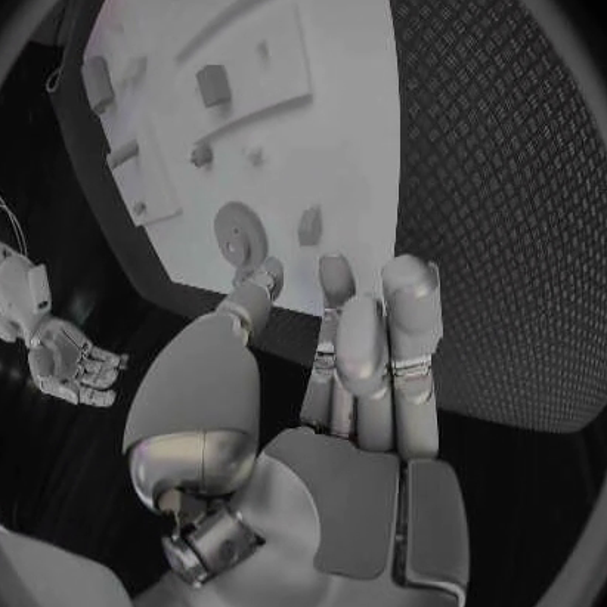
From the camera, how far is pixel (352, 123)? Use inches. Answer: 4.0 in
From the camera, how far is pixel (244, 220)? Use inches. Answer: 6.4 in
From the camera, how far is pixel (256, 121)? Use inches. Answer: 4.7 in
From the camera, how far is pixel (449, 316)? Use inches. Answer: 5.8 in
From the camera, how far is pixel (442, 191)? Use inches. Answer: 4.1 in
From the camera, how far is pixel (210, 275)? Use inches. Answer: 10.3 in
